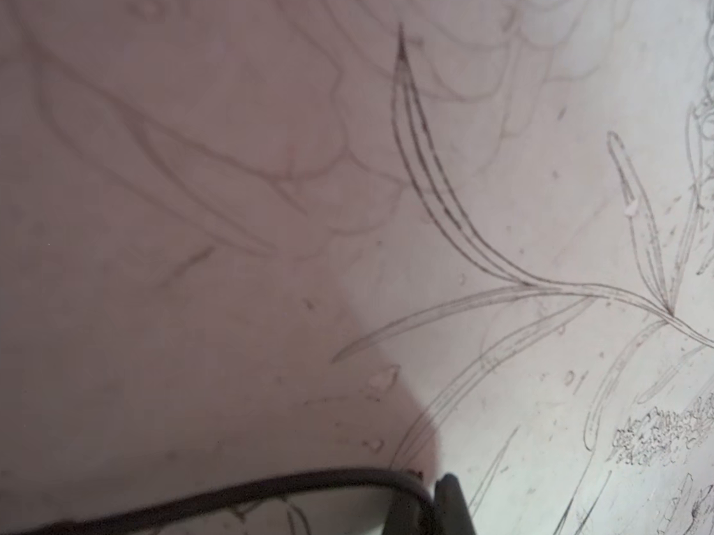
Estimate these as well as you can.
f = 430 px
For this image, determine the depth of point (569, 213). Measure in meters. Around 0.089 m.
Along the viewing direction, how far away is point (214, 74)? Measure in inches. Around 2.1 in.
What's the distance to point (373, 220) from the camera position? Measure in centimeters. Around 6.8 cm.
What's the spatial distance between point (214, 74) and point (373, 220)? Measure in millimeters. Around 28 mm.
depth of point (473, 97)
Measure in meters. Around 0.068 m.
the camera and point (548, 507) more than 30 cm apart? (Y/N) N.
